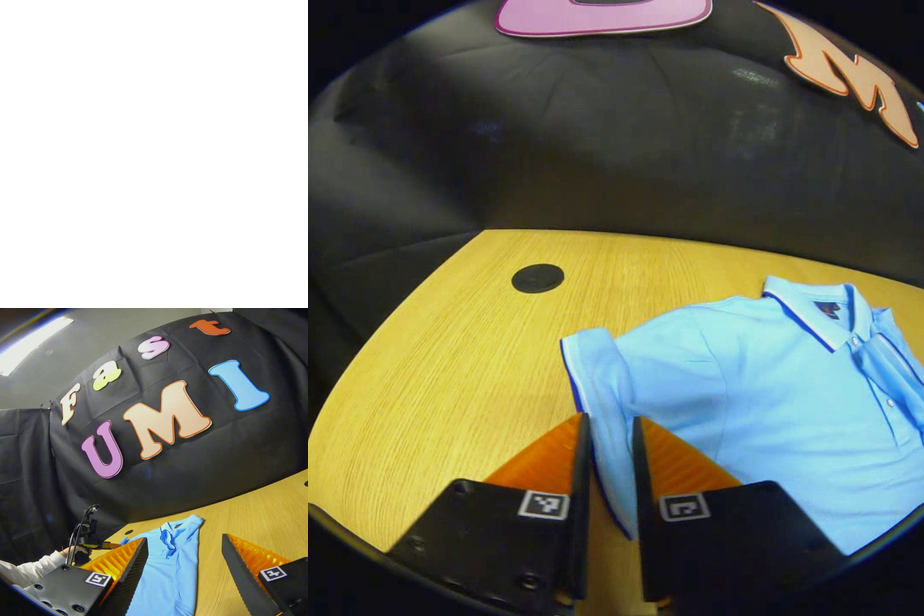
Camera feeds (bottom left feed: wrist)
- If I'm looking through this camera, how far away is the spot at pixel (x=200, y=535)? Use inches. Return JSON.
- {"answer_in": 15.8}
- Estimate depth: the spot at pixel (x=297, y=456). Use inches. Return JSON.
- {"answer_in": 16.6}
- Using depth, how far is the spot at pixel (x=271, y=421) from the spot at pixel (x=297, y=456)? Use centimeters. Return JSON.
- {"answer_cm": 20.6}
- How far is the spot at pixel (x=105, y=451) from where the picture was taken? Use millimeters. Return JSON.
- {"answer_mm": 804}
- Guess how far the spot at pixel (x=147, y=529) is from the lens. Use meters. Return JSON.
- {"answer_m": 0.661}
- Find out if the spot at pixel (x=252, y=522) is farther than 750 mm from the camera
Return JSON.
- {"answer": false}
